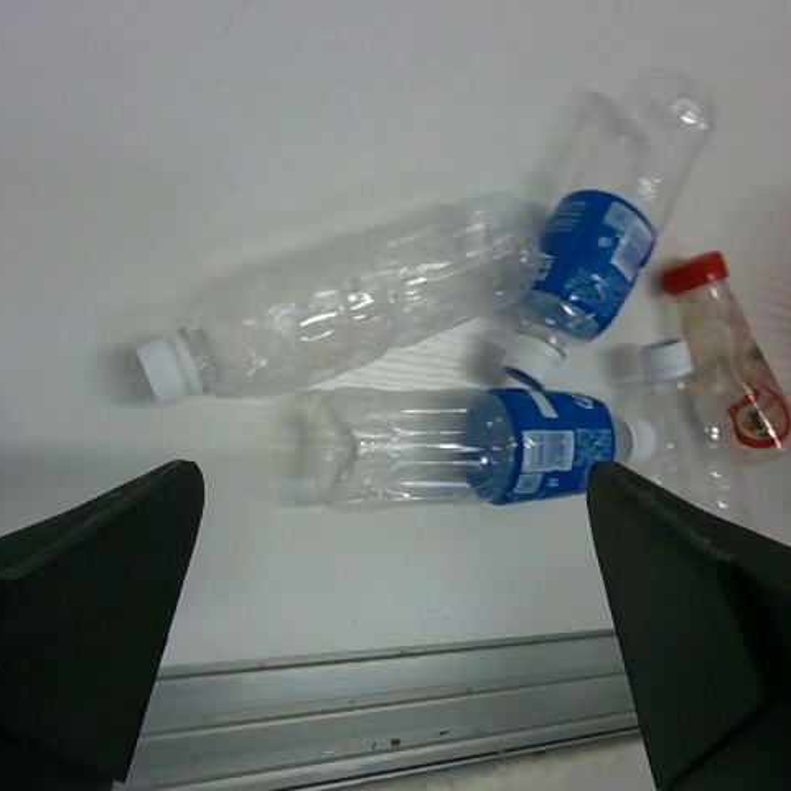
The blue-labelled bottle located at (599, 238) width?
6.0 centimetres

